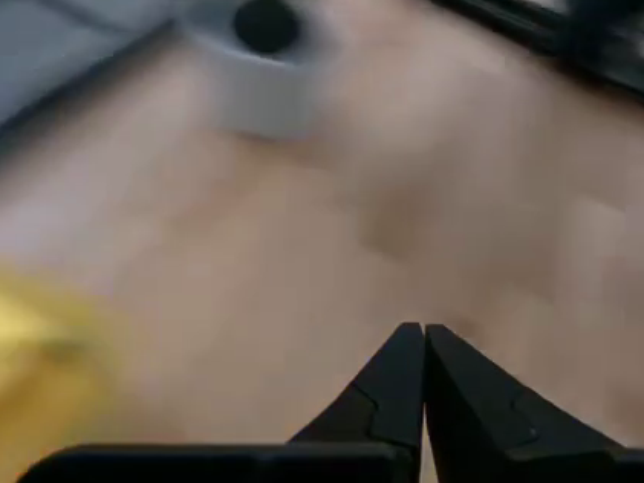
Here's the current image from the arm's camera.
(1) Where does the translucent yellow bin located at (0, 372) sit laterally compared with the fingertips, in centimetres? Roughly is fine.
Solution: 17 centimetres to the left.
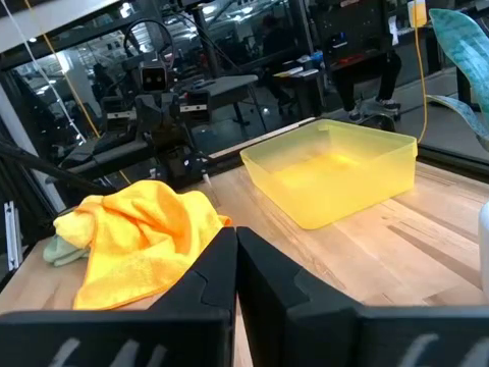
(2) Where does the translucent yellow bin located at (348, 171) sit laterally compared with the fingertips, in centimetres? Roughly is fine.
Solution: 17 centimetres to the right.
